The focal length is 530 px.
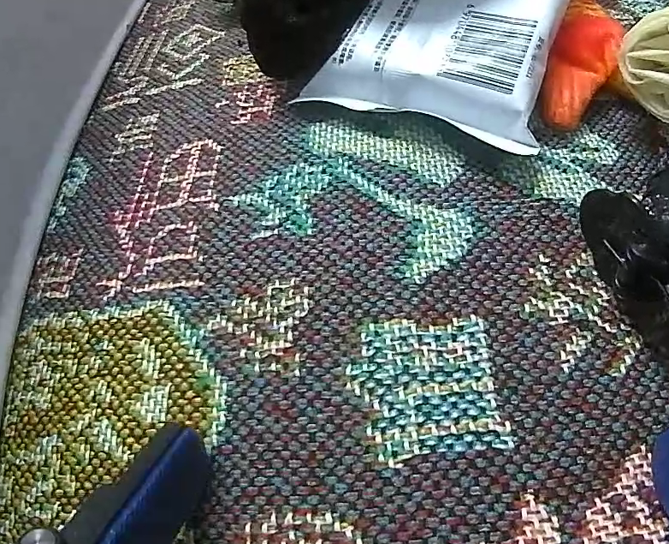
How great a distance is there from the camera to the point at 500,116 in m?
0.151

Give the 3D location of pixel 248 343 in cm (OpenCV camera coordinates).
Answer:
(-2.3, 1.8, 13.5)

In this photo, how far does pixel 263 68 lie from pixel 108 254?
0.089 m

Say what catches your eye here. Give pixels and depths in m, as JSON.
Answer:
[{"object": "silver barcoded packet", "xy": [462, 30], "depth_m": 0.161}]

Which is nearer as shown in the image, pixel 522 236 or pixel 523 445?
pixel 523 445

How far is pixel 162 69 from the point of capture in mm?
226

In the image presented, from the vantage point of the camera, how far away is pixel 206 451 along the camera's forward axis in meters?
0.119

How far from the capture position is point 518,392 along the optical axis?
0.377 feet

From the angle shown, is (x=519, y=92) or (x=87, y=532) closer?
(x=87, y=532)

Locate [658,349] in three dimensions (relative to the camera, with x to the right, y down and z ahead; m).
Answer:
(0.080, 0.020, 0.114)

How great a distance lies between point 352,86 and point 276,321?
0.283 feet

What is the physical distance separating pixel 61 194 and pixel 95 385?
88 mm

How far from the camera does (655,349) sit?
0.114m

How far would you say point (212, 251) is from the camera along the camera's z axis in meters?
0.156

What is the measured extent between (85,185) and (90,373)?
0.082 m

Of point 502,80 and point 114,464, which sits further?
point 502,80

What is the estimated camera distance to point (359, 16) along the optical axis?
176 mm

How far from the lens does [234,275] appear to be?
149 mm
